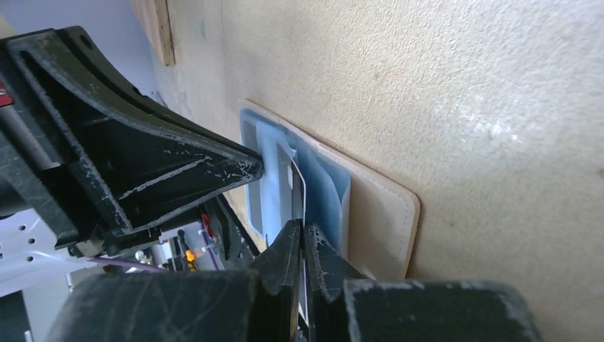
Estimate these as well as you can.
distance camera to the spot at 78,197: 15.2 centimeters
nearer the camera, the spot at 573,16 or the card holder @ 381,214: The spot at 573,16
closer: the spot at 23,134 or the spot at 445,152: The spot at 445,152
